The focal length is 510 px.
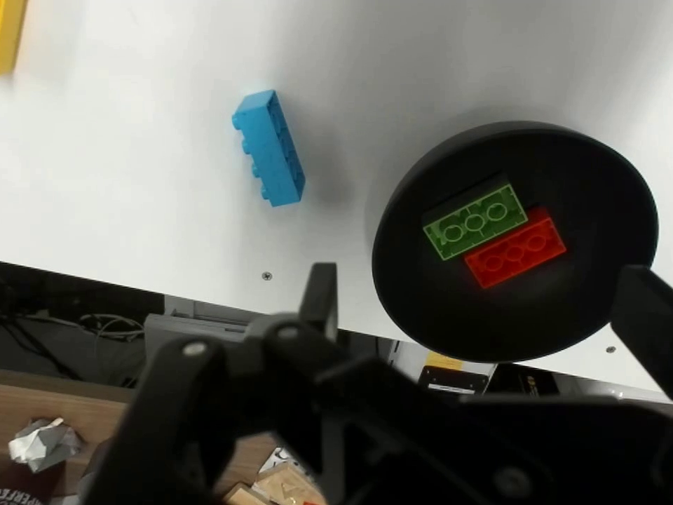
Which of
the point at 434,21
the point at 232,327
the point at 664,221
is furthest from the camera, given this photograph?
the point at 232,327

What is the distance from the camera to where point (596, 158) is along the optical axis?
28.3 cm

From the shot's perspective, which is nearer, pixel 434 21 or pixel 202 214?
pixel 434 21

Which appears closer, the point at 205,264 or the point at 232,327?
the point at 205,264

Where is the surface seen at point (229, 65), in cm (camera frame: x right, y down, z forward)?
(-6.4, -11.3, 31.7)

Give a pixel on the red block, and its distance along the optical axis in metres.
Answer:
(517, 253), 0.351 metres

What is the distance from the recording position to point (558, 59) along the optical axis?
0.995 feet

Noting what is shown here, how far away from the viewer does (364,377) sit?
0.300ft

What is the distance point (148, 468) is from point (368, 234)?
0.299 metres

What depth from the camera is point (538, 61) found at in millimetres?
304

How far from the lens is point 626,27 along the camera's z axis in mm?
295

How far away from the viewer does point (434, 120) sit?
1.061 feet

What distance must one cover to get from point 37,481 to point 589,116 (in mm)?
687

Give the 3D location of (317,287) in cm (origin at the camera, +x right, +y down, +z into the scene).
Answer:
(-0.5, 0.9, 13.8)

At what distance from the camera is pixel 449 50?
0.302m

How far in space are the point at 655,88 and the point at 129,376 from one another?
142.7 cm

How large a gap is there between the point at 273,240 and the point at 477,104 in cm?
17.0

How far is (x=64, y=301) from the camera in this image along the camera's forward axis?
1448mm

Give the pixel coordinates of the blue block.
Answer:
(270, 149)

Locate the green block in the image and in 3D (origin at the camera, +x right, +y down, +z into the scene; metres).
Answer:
(476, 221), at (0.094, -0.021, 0.339)
